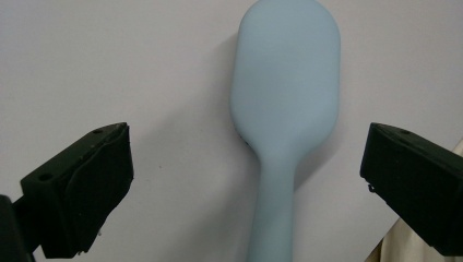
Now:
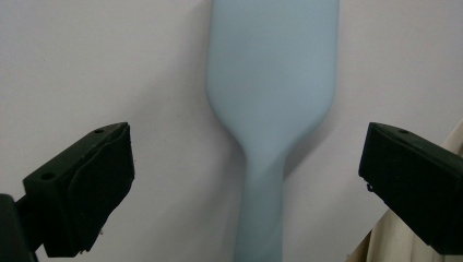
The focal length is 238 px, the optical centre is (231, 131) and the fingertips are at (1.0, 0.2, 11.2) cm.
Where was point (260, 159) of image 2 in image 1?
[274, 162]
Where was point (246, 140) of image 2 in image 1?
[262, 147]
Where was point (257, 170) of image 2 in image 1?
[270, 172]
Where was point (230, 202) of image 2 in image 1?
[245, 209]
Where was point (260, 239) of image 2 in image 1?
[273, 239]
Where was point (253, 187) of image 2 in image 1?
[267, 188]
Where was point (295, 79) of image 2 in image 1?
[304, 96]
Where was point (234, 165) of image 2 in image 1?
[250, 177]
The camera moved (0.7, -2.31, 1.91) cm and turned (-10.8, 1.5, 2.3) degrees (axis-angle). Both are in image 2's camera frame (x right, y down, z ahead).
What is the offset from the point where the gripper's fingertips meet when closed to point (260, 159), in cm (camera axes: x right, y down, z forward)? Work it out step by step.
Same point in image 1: (274, 162)
Lens distortion: small
Without the rotation = (274, 162) rotated by (10.8, -1.5, -2.3) degrees = (268, 115)
Parallax in y = 115 − 159 = -44 px
Pixels from centre = 115 − 131 = -16 px
Depth = (focal length × move down − pixels from centre × move ahead) / parallax = (238 × (-2.31) − (-16) × 1.91) / (-44) = (-549.78 − (-30.56)) / (-44) = -519.22 / (-44) = 11.8 cm
Right of the camera = (x − centre x) × depth / focal length = (260 − 231) × 11.8 / 238 = 1.4 cm
Down from the camera = (y − centre y) × depth / focal length = (159 − 131) × 11.8 / 238 = 1.4 cm
From the fingertips = (right, down, depth) − fingertips = (1.4, 1.4, 11.8) − (1.0, 0.2, 11.2) = (0.4, 1.2, 0.6) cm
Would closing now pinch that exact spot? maybe
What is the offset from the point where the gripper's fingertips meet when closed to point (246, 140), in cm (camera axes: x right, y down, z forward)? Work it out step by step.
Same point in image 1: (262, 147)
Lens distortion: small
Without the rotation = (262, 147) rotated by (10.8, -1.5, -2.3) degrees = (256, 101)
Parallax in y = 101 − 140 = -39 px
Pixels from centre = 101 − 131 = -30 px
Depth = (focal length × move down − pixels from centre × move ahead) / parallax = (238 × (-2.31) − (-30) × 1.91) / (-39) = (-549.78 − (-57.3)) / (-39) = -492.48 / (-39) = 12.6 cm
Right of the camera = (x − centre x) × depth / focal length = (246 − 231) × 12.6 / 238 = 0.8 cm
Down from the camera = (y − centre y) × depth / focal length = (140 − 131) × 12.6 / 238 = 0.5 cm
From the fingertips = (right, down, depth) − fingertips = (0.8, 0.5, 12.6) − (1.0, 0.2, 11.2) = (-0.2, 0.3, 1.4) cm
Would closing now pinch that exact spot? maybe
